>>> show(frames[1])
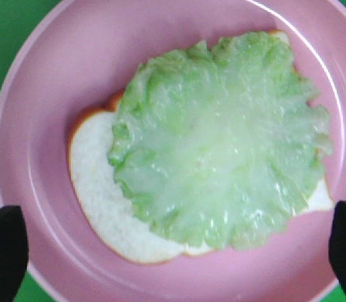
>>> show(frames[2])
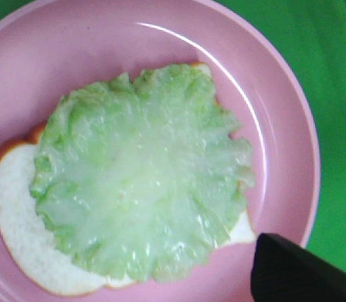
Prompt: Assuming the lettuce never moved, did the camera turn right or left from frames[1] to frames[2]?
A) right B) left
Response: A

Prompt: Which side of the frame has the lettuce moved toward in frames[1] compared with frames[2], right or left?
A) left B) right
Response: B

